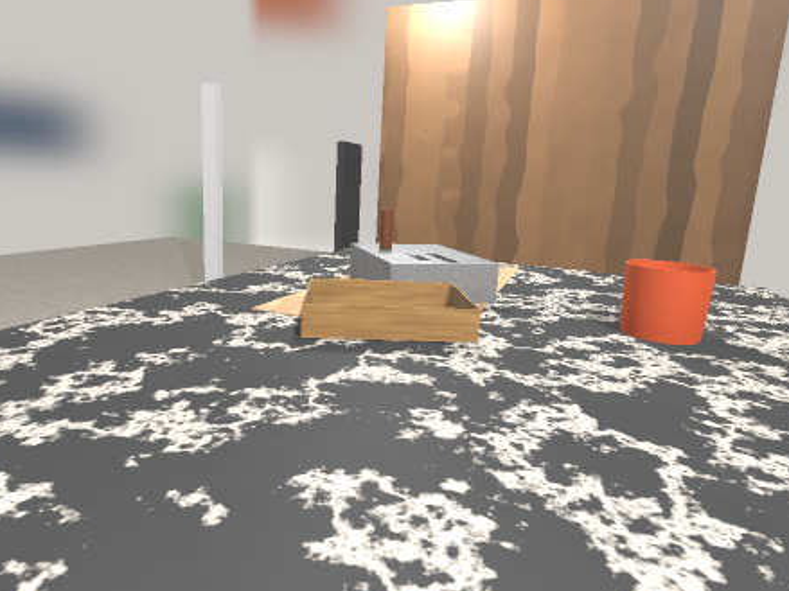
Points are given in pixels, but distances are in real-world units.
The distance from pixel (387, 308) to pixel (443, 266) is 16.2 centimetres.
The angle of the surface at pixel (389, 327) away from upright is 0°.
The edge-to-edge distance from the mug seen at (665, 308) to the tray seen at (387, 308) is 15.5 centimetres.
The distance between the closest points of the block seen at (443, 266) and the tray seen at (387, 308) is 0.9 centimetres.
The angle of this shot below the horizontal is 12°.
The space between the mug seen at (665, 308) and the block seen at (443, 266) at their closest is 13.3 centimetres.
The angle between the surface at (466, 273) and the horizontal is 87°.
